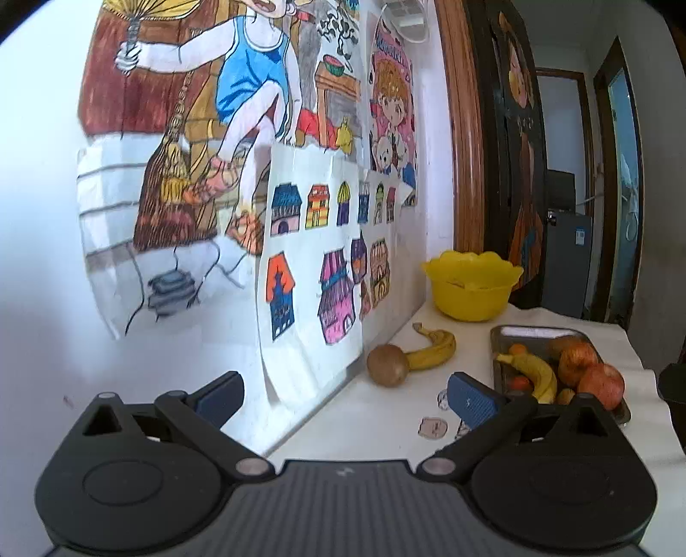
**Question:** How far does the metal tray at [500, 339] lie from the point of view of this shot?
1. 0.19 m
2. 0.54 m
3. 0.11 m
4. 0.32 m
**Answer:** 2

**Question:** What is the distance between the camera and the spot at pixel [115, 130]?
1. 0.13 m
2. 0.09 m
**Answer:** 1

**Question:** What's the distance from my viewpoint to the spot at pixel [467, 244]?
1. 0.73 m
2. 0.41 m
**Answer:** 1

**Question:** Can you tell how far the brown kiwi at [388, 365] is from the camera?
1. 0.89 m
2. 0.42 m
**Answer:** 2

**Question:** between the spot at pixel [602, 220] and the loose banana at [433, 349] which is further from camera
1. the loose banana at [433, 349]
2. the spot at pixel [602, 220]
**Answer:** 2

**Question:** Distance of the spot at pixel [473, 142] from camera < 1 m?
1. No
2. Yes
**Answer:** 2

